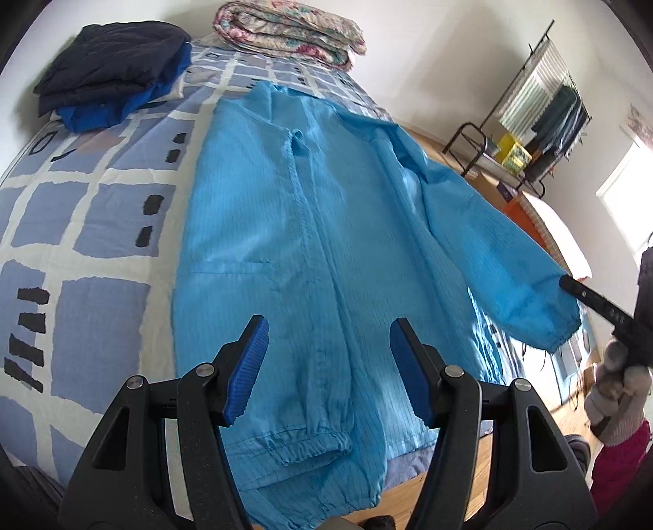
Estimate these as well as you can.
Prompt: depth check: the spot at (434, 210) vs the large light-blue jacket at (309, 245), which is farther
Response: spot at (434, 210)

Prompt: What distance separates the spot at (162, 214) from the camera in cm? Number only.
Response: 25.0

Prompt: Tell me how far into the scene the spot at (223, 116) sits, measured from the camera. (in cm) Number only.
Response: 36.8

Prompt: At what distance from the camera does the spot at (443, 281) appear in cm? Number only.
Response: 31.1

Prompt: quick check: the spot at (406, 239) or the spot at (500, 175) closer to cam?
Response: spot at (406, 239)

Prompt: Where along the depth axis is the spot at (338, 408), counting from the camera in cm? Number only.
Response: 18.6

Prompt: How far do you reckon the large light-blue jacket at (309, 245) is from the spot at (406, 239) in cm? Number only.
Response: 15.7

